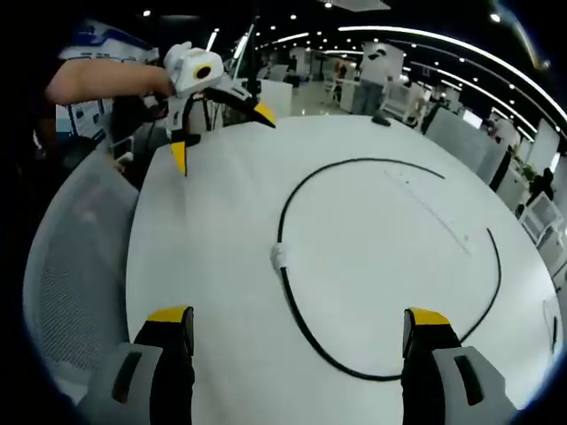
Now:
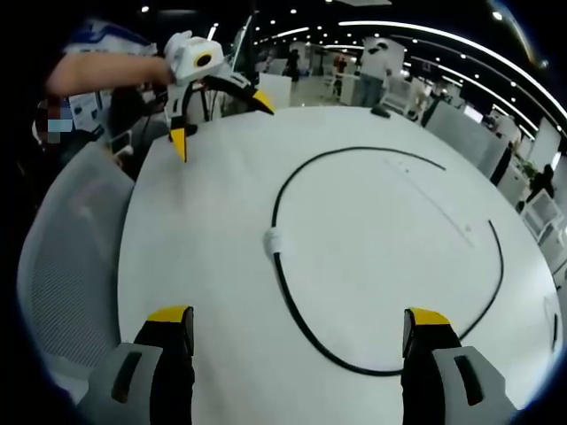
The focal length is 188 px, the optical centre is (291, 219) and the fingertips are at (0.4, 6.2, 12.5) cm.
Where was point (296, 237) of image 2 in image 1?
[301, 248]
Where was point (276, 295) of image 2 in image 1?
[283, 306]
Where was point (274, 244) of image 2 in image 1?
[281, 259]
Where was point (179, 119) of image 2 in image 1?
[179, 132]
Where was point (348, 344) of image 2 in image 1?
[350, 351]
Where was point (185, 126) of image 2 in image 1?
[186, 138]
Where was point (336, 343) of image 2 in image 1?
[338, 351]
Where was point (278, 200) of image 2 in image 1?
[283, 215]
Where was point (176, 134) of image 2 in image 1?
[177, 147]
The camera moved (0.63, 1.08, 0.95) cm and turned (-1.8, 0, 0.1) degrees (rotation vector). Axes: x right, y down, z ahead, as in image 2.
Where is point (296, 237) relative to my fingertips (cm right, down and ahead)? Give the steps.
Match in image 1: (301, 248)
Lens distortion: small
Corrected for the turn = (301, 248) rotated by (1.8, 0, -0.1) degrees = (301, 242)
Disparity in x = 301 - 296 = 5 px, too small to triangulate
Estimated depth ~ 24.1 cm
Right of the camera = (x - centre x) * depth / focal length = (296 - 291) * 24.1 / 188 = 0.6 cm
Down from the camera = (y - centre y) * depth / focal length = (237 - 219) * 24.1 / 188 = 2.3 cm
Offset = (right, down, depth) - fingertips = (0.6, 2.3, 24.1) - (0.4, 6.2, 12.5) = (0.2, -3.9, 11.6) cm
Between the fingers? no
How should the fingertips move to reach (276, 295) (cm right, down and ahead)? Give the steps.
Match in image 1: (283, 306)
Lens distortion: small
Corrected for the turn = (283, 306) rotated by (1.8, 0, -0.1) degrees = (283, 299)
Disparity in x = 283 - 276 = 7 px, too small to triangulate
Estimated depth ~ 18.9 cm
Right of the camera ~ -1.5 cm
Down from the camera ~ 8.0 cm
Offset = (right, down, depth) - fingertips = (-1.5, 8.0, 18.9) - (0.4, 6.2, 12.5) = (-1.9, 1.8, 6.4) cm
Between the fingers? no
